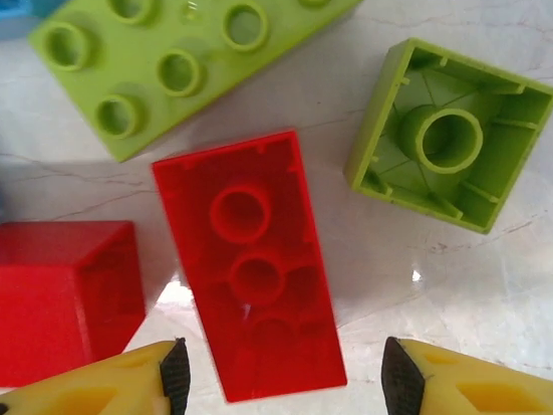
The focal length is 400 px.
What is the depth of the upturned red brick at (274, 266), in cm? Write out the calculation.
Real span: about 3.2 cm
Edge pixels: (189, 285), (322, 256)
Span in the image = sqrt((322 - 189)^2 + (285 - 256)^2) = 136 px
Distance = focal length * real span / span in the image = 400 * 3.2 / 136 = 9.4 cm
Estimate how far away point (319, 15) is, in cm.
7.6
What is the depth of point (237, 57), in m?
0.079
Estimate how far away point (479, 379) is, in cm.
6.9
